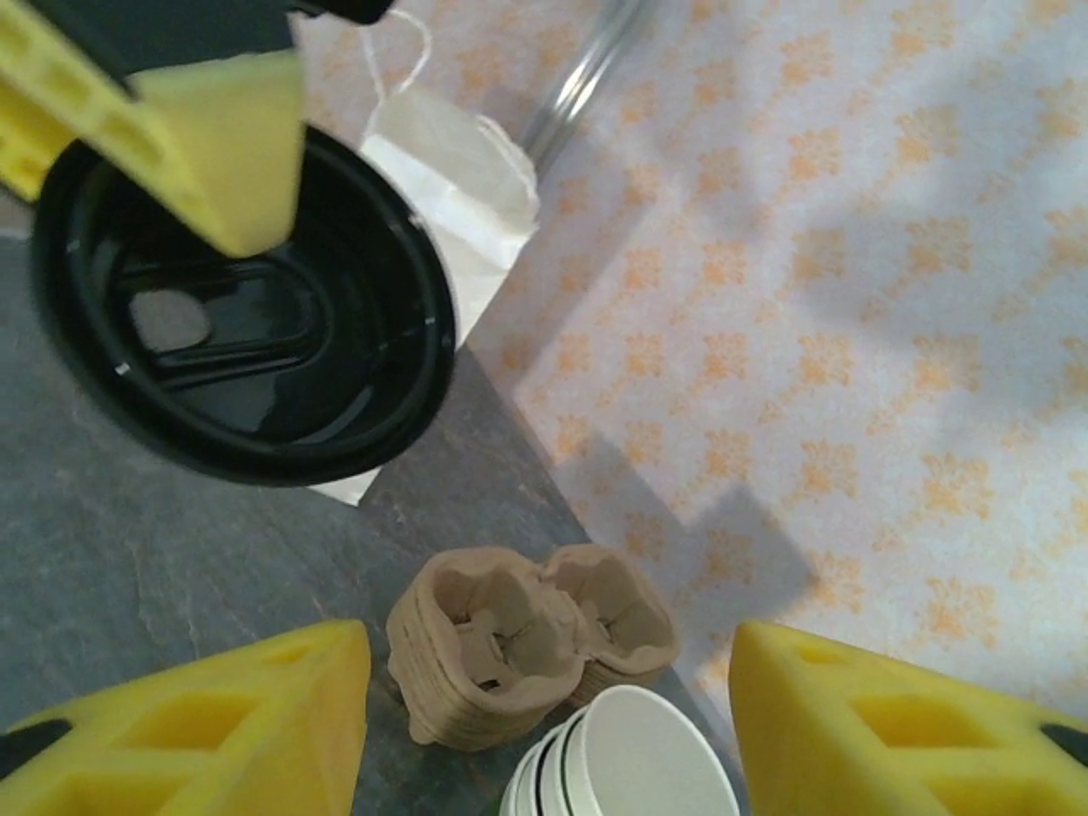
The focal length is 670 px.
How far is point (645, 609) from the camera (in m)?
0.51
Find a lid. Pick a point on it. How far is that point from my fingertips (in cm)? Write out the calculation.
Where the fingertips would meet: at (553, 652), depth: about 9.3 cm
Lid: at (293, 364), depth: about 15.9 cm
Ahead = object depth - fingertip depth = 15.9 - 9.3 = 6.6 cm
Right of the fingertips: about -6.2 cm
Down from the fingertips: about -4.4 cm
Total distance = sqrt(ahead^2 + right^2 + down^2) = sqrt(6.6^2 + (-6.2)^2 + (-4.4)^2) = 10.1 cm
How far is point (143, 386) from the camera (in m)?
0.12
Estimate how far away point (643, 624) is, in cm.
50.6
